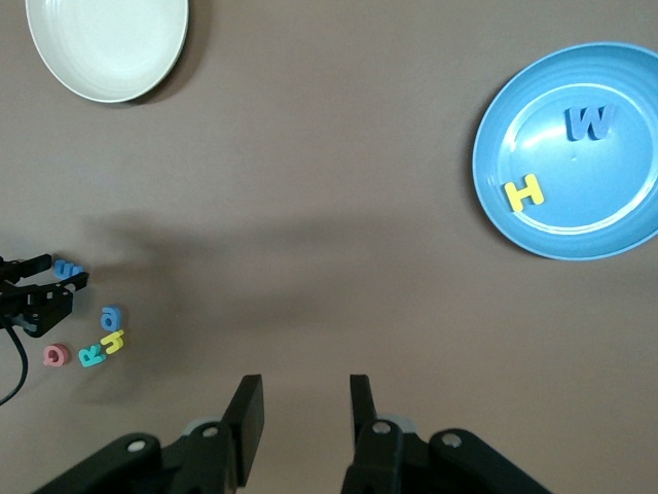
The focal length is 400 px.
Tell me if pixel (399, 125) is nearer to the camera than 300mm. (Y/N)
N
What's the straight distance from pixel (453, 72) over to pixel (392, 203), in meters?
About 0.145m
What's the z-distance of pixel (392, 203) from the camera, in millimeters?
About 434mm
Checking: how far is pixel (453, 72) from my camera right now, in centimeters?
About 39.9cm
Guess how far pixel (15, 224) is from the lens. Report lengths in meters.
About 0.536m
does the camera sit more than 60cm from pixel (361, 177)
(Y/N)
N
